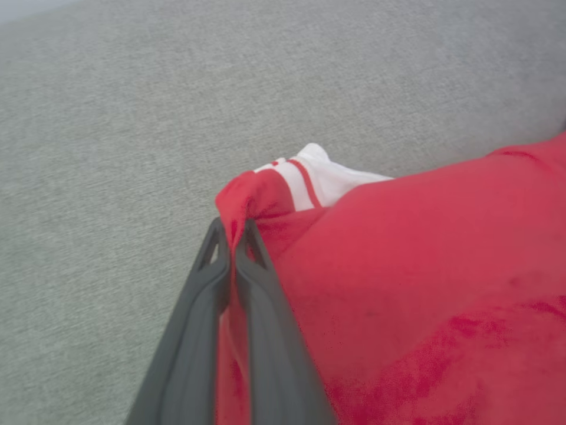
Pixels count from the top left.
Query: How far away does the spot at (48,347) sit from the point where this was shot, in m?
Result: ~0.144 m
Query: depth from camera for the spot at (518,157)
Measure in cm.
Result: ~18.7 cm
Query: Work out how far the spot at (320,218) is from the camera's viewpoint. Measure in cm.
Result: ~14.6 cm
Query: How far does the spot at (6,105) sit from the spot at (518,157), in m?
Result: ~0.359 m
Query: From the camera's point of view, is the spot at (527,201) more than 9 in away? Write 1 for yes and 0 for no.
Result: 0
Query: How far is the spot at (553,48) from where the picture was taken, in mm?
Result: ~259 mm
